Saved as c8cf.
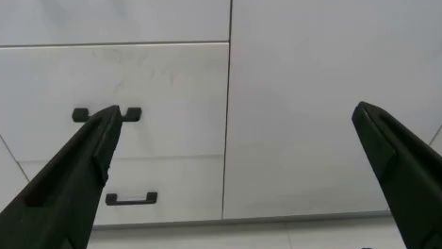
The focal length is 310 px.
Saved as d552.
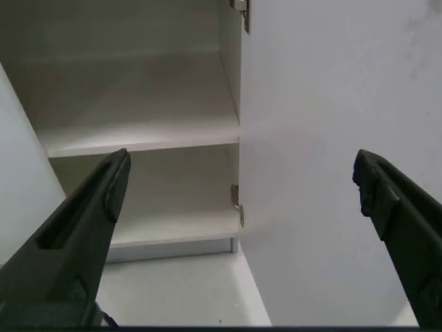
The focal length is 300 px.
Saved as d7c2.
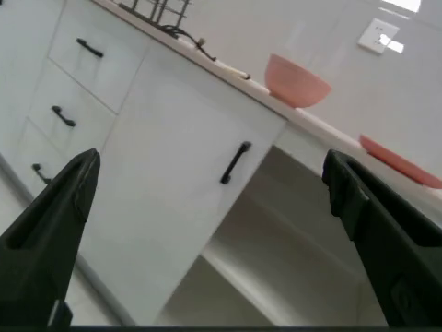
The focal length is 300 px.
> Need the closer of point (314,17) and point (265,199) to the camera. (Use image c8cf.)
The nearer one is point (314,17).
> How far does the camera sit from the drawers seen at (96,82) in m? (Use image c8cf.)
The camera is 0.445m from the drawers seen at (96,82).
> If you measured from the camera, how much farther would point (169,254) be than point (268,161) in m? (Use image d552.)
Something like 0.383m.
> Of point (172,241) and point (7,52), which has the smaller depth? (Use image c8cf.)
Pretty sure it's point (7,52).
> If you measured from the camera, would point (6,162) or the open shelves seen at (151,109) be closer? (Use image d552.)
Should be point (6,162).
